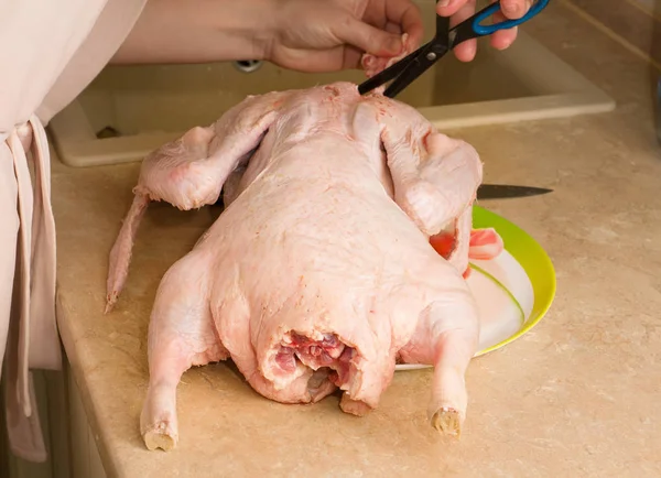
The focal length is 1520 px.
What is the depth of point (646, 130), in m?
1.654
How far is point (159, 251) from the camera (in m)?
1.390
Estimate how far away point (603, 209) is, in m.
1.492
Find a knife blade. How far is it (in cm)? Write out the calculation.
Pixel: (508, 191)
Opposite edges: (477, 192), (552, 191)
Apparent size = sqrt((552 - 477)^2 + (192 - 191)^2) = 75 px
Actual size ≈ 7.4 cm
Depth = focal length * actual size / apparent size = 1520 * 7.4 / 75 = 150.0 cm
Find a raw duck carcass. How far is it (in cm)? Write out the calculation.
Pixel: (315, 254)
Opposite edges: (107, 307), (470, 212)
Apparent size = sqrt((470 - 107)^2 + (307 - 212)^2) = 375 px
Actual size ≈ 30.1 cm
Depth = focal length * actual size / apparent size = 1520 * 30.1 / 375 = 122.0 cm
